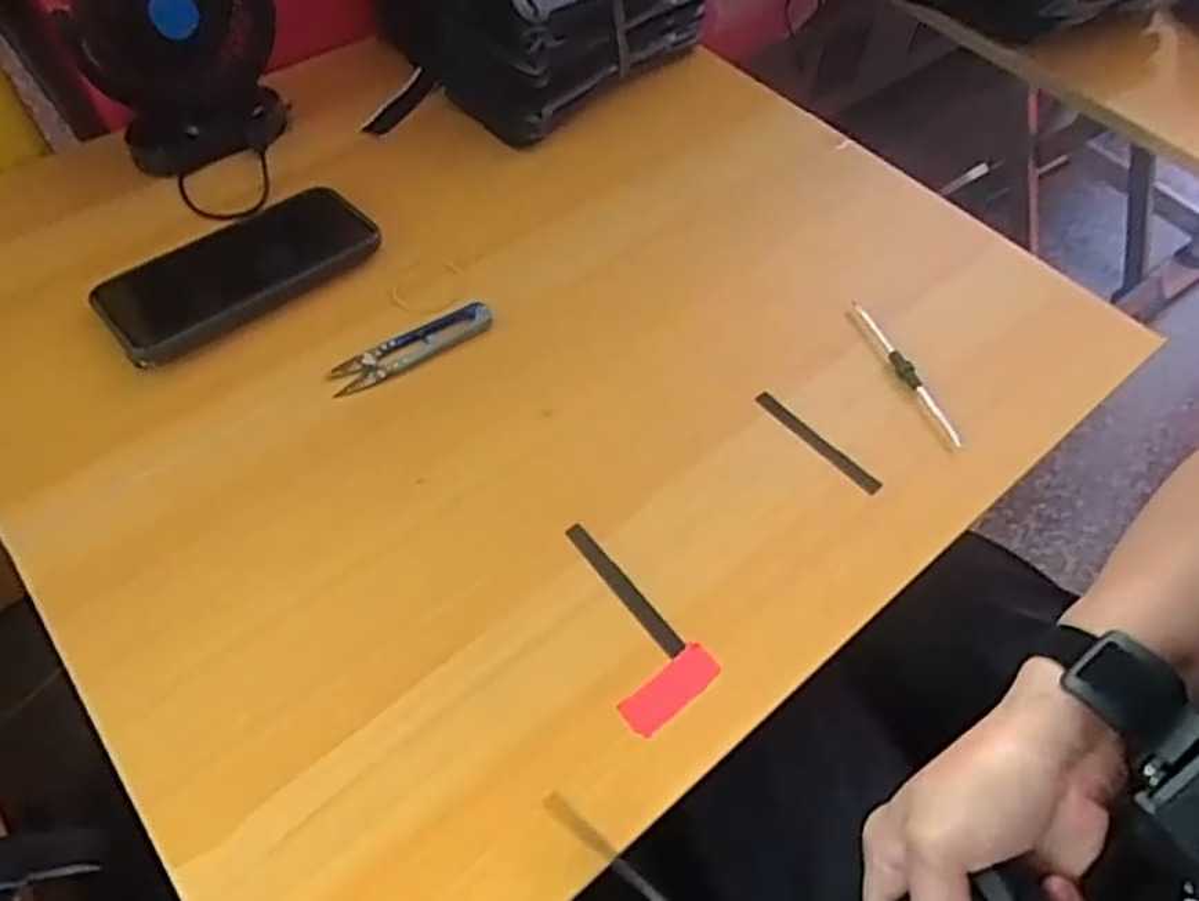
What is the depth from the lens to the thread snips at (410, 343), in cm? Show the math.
Edges: (331, 379), (490, 308)
Physical span parallel to the image plane ~ 10.2 cm
Apparent span = sqrt((490 - 331)**2 + (379 - 308)**2) = 174 px
Focal length ~ 820 px
Depth = focal length * physical span / apparent span = 820 * 10.2 / 174 = 48.1 cm
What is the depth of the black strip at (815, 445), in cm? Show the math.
Edges: (757, 395), (878, 491)
Physical span parallel to the image plane ~ 8.6 cm
Apparent span = sqrt((878 - 757)**2 + (491 - 395)**2) = 154 px
Depth = focal length * physical span / apparent span = 820 * 8.6 / 154 = 45.8 cm
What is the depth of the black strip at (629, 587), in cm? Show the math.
Edges: (570, 527), (679, 653)
Physical span parallel to the image plane ~ 8.2 cm
Apparent span = sqrt((679 - 570)**2 + (653 - 527)**2) = 167 px
Depth = focal length * physical span / apparent span = 820 * 8.2 / 167 = 40.3 cm
